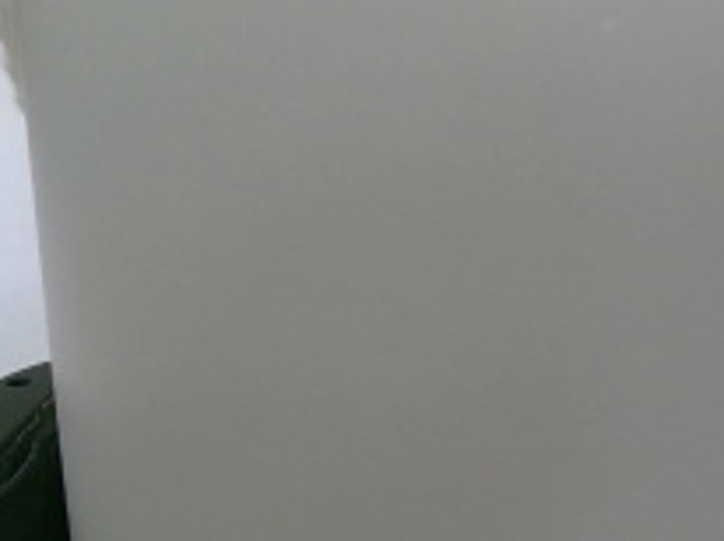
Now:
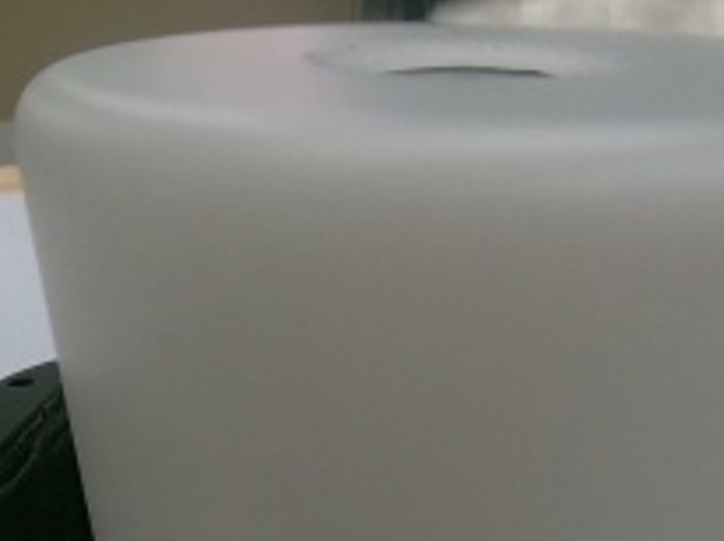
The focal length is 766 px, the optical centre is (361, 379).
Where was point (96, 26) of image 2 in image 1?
out of view
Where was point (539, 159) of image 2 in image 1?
out of view
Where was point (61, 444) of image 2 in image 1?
on the gripper
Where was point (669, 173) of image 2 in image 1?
out of view
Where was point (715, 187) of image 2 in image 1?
out of view
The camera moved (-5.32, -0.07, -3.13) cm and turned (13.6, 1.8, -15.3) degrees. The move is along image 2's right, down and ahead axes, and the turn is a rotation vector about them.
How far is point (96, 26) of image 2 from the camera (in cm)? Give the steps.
Match in image 1: out of view, so can't triangulate
Depth ~ 148.5 cm
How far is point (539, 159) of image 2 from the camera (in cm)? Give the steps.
Match in image 1: out of view, so can't triangulate
Depth ~ 4.3 cm
